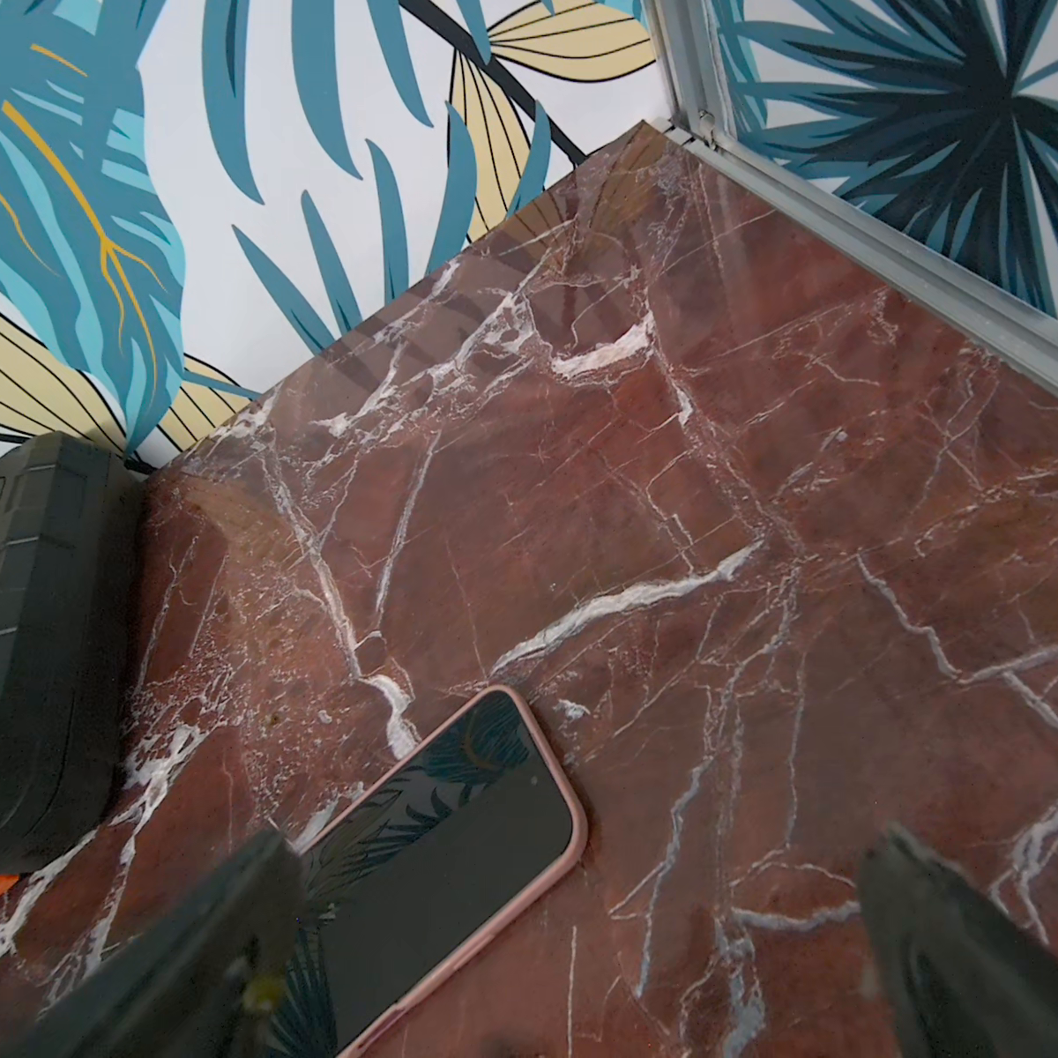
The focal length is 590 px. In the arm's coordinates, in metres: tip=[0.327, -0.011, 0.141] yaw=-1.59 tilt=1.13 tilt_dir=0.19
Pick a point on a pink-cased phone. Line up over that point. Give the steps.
Pink-cased phone: at (559, 868)
Spot straight below the gripper: (737, 921)
Offset right in the image ~ -0.058 m
Offset up in the image ~ 0.015 m
Image right, in the arm's axes = (cos(yaw), sin(yaw)) = (cos(-1.59), sin(-1.59)) = (-0.019, -1.000)
Image up, in the arm's axes = (-sin(yaw), cos(yaw)) = (1.000, -0.019)
Move = offset right * image right + offset up * image up = -0.058 * (-0.019, -1.000) + 0.015 * (1.000, -0.019) = (0.016, 0.058) m
New position = tip + move = (0.327, -0.011) + (0.016, 0.058) = (0.343, 0.047) m
Length of the move = sqrt(0.016**2 + 0.058**2) = 0.060 m
Lined up already (within 0.02 m)? 0.060 >= 0.02, so no
